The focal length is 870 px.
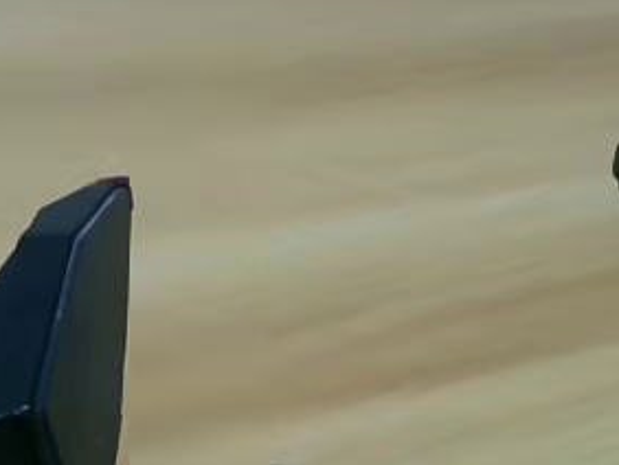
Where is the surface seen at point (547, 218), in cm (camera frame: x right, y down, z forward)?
(11.2, -0.8, 41.3)

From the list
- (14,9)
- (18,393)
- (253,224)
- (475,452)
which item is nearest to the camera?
(18,393)

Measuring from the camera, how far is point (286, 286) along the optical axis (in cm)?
35.4

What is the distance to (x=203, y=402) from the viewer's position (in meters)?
0.307

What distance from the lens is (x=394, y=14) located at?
20.70 inches

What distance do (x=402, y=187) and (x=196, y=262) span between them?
112 millimetres

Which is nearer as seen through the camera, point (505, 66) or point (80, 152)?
point (80, 152)

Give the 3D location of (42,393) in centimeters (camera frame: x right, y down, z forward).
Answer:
(-2.4, 1.5, 8.0)

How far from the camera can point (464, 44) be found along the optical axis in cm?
51.3

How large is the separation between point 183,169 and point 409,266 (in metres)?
0.110

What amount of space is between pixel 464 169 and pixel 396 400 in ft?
0.482

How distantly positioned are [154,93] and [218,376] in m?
0.171

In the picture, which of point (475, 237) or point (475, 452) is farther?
point (475, 237)

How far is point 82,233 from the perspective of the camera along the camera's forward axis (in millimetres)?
101

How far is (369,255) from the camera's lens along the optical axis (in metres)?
0.375

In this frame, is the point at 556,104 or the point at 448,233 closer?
the point at 448,233

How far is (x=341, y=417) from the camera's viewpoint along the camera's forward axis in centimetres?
31.3

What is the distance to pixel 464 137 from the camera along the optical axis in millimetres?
448

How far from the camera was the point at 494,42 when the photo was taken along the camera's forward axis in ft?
1.711

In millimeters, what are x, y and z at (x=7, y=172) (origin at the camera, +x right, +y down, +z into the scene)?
(-130, -26, 368)

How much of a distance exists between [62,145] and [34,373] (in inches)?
12.70

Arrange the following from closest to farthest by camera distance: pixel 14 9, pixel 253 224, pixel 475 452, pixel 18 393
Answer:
pixel 18 393
pixel 475 452
pixel 253 224
pixel 14 9
